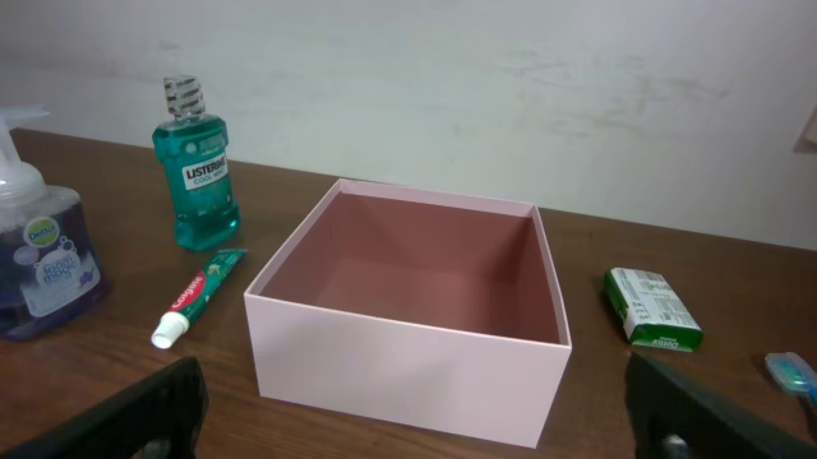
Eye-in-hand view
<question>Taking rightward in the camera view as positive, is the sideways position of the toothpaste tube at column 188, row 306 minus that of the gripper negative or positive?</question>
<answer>negative</answer>
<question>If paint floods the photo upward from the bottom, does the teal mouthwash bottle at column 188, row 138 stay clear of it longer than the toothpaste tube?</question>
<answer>yes</answer>
